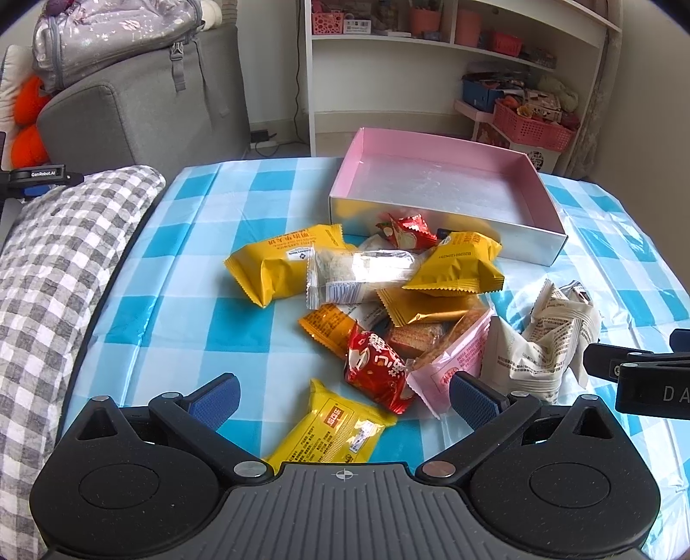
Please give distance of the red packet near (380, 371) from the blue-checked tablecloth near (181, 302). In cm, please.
19.0 cm.
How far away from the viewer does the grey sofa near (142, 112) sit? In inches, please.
14.3 in.
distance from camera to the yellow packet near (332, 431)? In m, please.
0.186 m.
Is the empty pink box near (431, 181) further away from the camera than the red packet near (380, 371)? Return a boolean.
True
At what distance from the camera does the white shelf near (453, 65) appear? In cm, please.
101.4 cm.
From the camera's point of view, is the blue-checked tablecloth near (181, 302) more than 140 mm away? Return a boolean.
True
